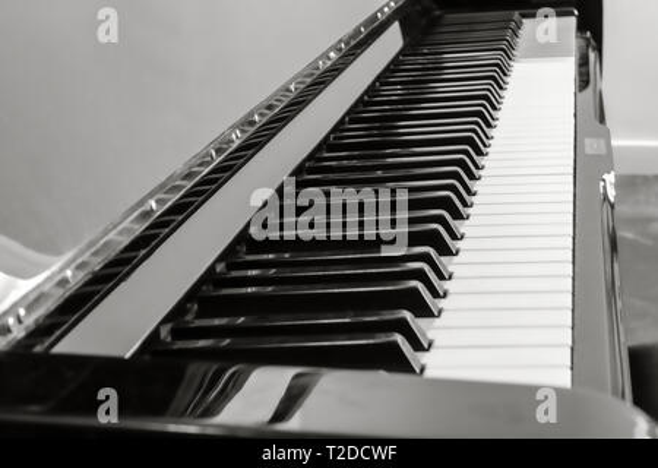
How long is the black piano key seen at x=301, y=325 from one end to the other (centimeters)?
10
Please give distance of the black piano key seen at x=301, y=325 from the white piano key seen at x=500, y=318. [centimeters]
8
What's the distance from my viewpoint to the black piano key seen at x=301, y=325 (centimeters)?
60
